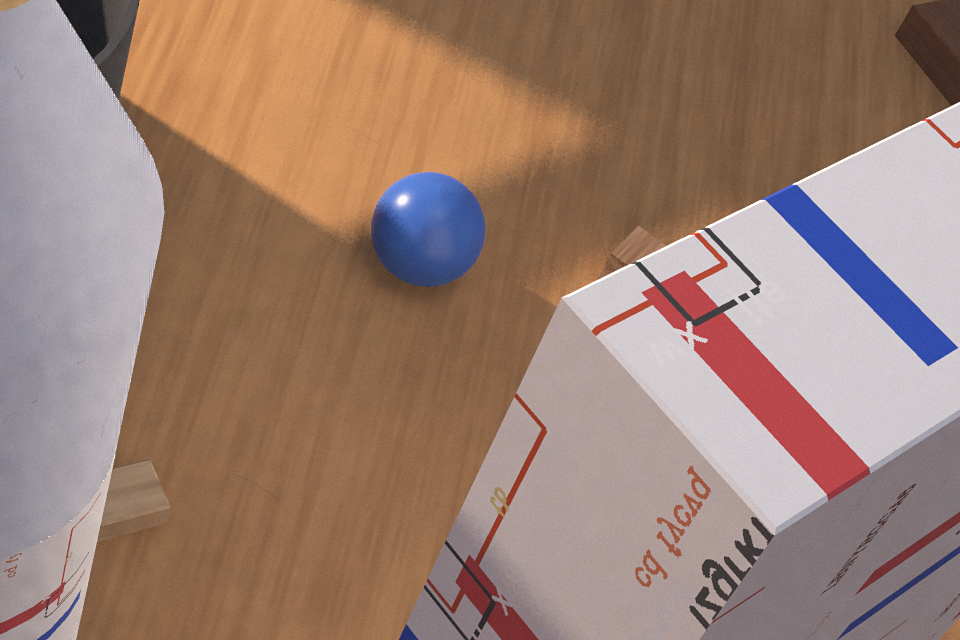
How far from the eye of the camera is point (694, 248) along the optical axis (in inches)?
13.04

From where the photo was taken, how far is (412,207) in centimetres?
68.3

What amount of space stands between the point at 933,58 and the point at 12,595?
568 mm

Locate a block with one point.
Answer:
(133, 501)

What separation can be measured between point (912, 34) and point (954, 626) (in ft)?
1.035

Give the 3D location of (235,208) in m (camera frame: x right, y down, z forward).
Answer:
(-0.093, -0.042, 0.713)

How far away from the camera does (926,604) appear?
500 millimetres

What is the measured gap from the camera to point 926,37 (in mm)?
871

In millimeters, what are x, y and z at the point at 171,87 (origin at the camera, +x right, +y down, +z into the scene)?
(-122, -92, 743)

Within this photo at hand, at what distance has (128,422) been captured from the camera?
64.0cm

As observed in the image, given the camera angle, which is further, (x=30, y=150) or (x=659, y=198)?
(x=659, y=198)

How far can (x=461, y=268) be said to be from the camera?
0.694m

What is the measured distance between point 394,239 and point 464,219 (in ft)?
0.087

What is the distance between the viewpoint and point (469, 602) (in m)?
0.376

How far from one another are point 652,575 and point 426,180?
0.380m

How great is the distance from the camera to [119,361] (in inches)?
15.66

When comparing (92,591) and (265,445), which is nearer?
(92,591)

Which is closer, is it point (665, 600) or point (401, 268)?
point (665, 600)
